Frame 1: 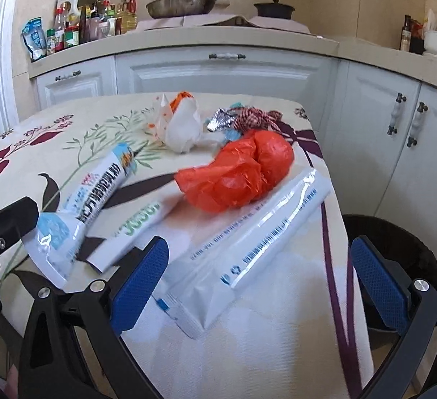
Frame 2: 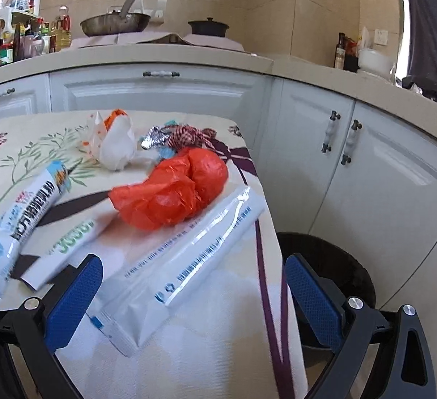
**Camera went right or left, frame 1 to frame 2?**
right

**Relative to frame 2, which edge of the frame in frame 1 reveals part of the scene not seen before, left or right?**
left

